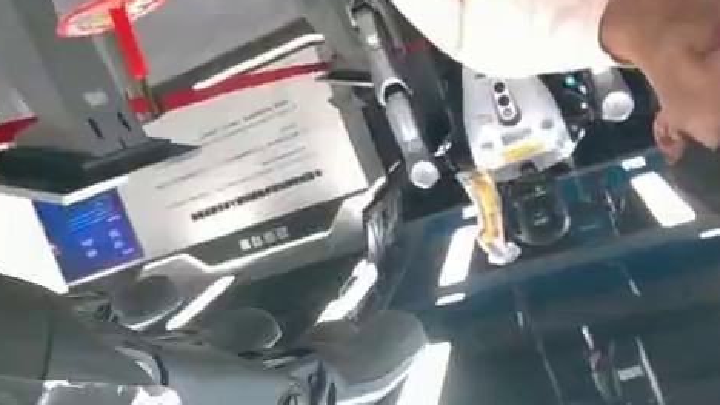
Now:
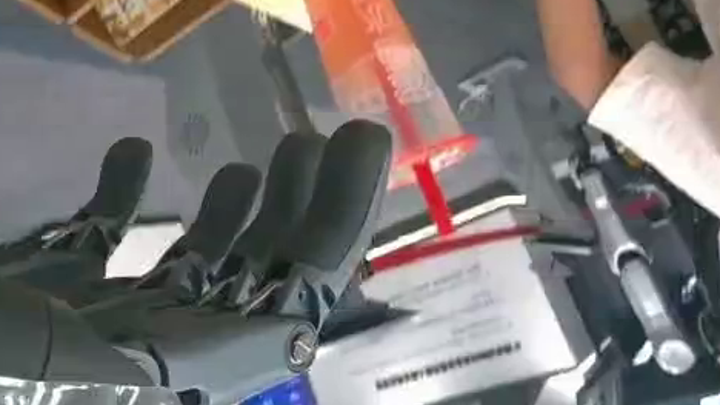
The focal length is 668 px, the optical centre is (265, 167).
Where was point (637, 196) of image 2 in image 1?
[404, 34]
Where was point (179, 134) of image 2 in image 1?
out of view
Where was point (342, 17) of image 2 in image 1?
out of view
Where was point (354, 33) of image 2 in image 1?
out of view
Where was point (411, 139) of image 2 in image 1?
out of view
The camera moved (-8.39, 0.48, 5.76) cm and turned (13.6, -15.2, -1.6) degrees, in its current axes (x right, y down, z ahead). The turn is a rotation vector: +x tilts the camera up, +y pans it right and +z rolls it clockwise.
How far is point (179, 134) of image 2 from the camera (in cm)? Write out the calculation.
In image 1: out of view, so can't triangulate
Depth by eye ≈ 153.3 cm
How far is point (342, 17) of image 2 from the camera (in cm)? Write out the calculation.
In image 1: out of view, so can't triangulate
Depth by eye ≈ 49.0 cm
